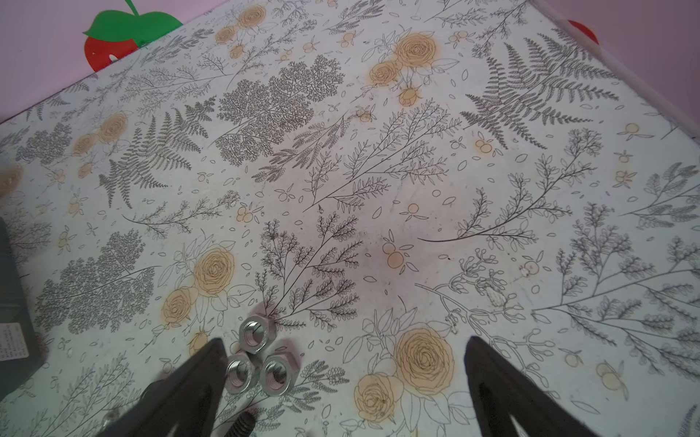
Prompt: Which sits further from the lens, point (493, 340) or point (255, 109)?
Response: point (255, 109)

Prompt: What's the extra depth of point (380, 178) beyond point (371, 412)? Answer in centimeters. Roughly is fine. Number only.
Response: 5

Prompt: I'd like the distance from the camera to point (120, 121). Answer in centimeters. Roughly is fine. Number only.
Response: 30

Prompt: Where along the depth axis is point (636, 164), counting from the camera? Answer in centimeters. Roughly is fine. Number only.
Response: 18

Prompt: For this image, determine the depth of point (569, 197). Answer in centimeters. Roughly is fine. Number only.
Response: 18

